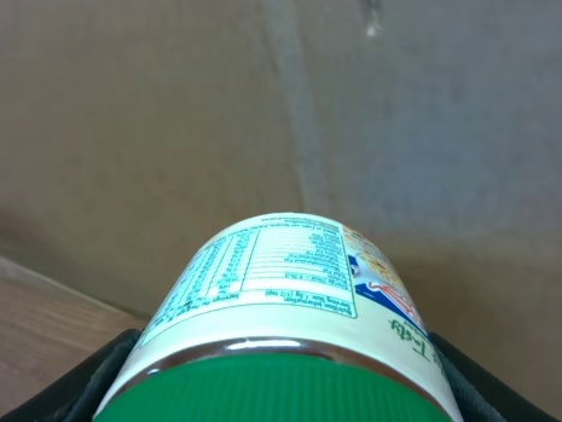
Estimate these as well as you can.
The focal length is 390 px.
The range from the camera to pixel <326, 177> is 19.2 cm.
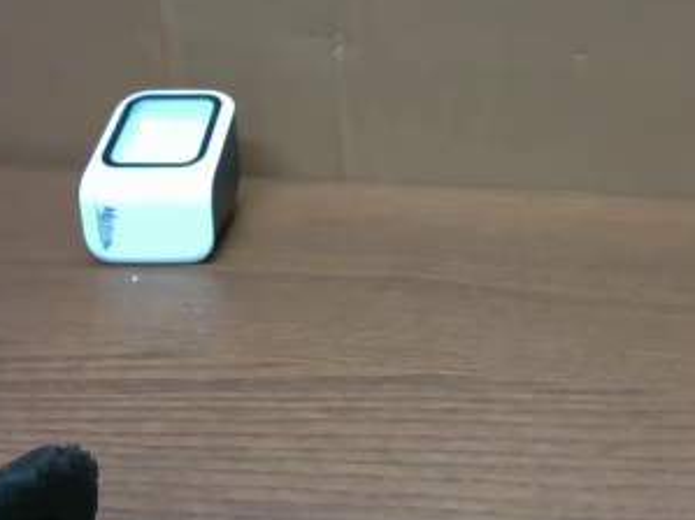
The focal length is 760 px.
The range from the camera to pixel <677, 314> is 43.6 cm.
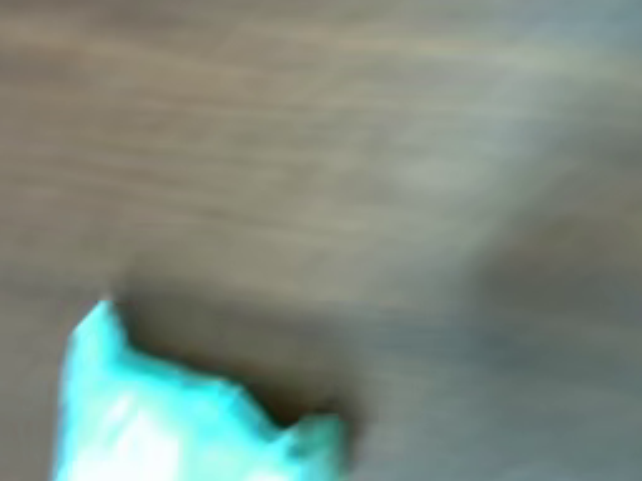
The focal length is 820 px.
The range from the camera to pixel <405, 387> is 21.3 cm.
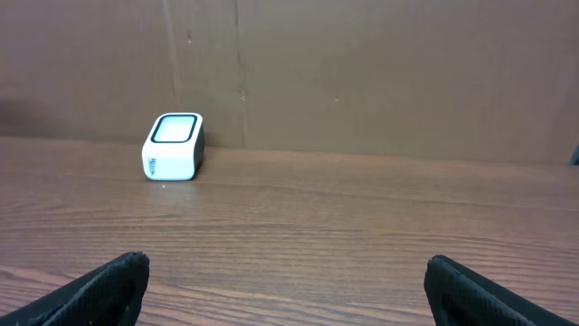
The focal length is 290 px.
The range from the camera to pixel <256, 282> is 31.5 cm.
